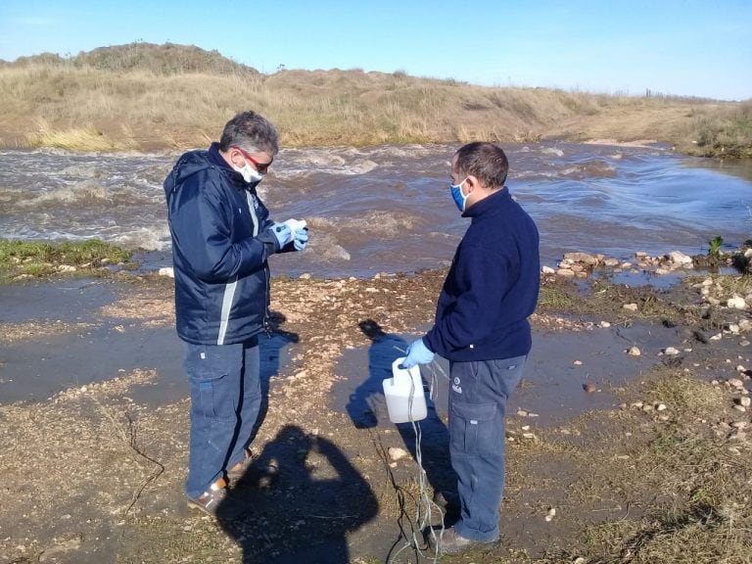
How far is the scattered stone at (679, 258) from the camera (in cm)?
868.8
